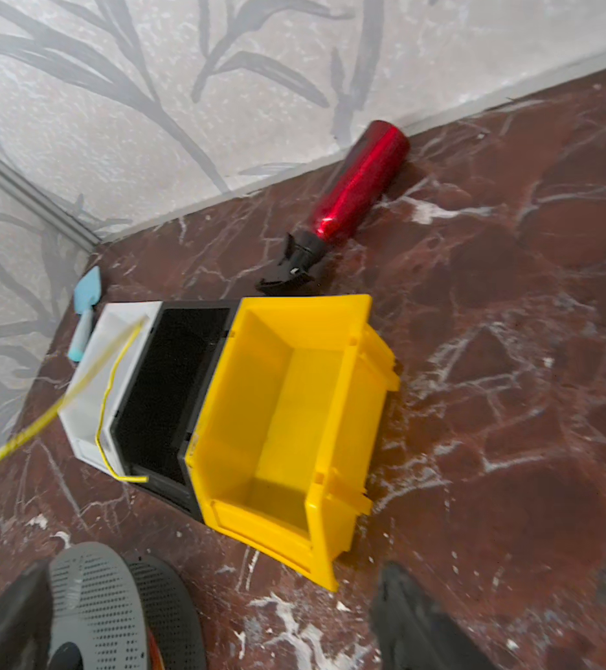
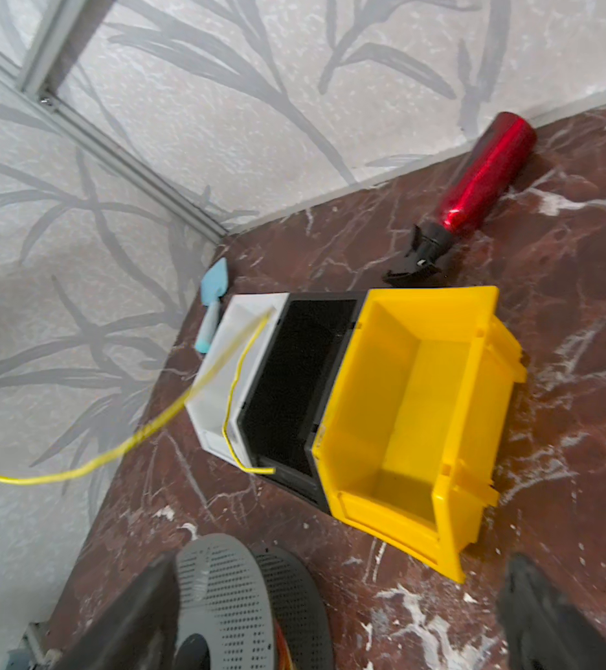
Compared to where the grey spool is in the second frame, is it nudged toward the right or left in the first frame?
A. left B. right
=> A.
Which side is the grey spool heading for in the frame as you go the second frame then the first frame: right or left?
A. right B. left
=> B.
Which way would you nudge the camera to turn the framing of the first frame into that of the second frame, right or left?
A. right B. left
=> B.
